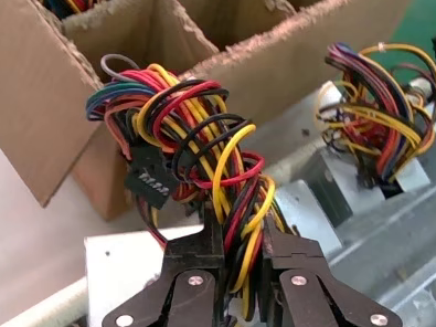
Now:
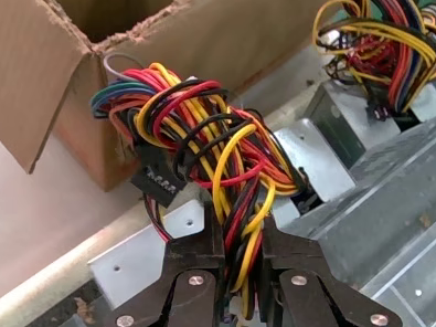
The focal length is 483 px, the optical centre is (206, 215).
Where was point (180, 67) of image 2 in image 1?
hidden
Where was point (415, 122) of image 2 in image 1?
[399, 191]
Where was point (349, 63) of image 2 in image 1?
[344, 134]
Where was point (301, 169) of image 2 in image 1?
[294, 227]
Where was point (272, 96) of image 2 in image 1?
[270, 141]
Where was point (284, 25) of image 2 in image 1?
[287, 88]
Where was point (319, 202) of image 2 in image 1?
hidden
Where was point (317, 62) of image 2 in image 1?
[313, 114]
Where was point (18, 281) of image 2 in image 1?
[16, 300]
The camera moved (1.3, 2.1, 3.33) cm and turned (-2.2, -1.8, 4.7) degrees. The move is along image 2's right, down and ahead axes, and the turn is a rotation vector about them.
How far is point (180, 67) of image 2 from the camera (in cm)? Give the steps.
Same point in image 1: hidden, so can't triangulate
Depth ≈ 35.9 cm
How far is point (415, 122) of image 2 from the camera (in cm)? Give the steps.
Same point in image 1: (399, 191)
Lens distortion: small
With the camera's turn undone = (399, 191) rotated by (2.2, 1.8, -4.7) degrees = (414, 155)
Shift in y = 155 - 122 = 33 px
Pixels from centre = 155 - 215 = -60 px
Depth = (focal length * move down - pixels from centre * move ahead) / shift = (483 * 2.1 - (-60) * 3.33) / 33 = (1014.3 - (-199.8)) / 33 = 1214.1 / 33 = 36.8 cm
